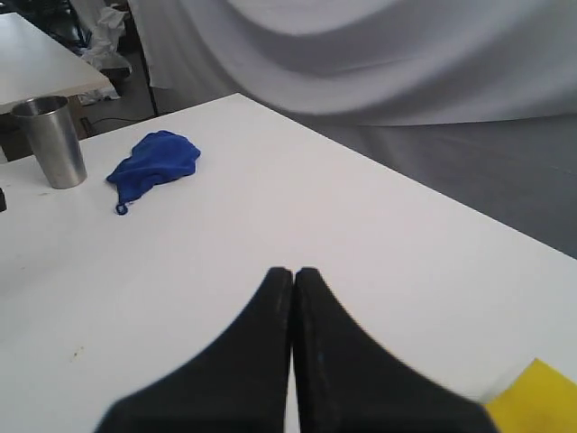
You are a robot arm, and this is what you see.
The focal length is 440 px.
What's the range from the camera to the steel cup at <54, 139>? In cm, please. It's about 72.6 centimetres away.
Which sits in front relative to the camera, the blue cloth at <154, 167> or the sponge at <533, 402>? Looks like the sponge.
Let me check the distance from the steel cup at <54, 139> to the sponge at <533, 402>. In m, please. Approximately 0.731 metres.
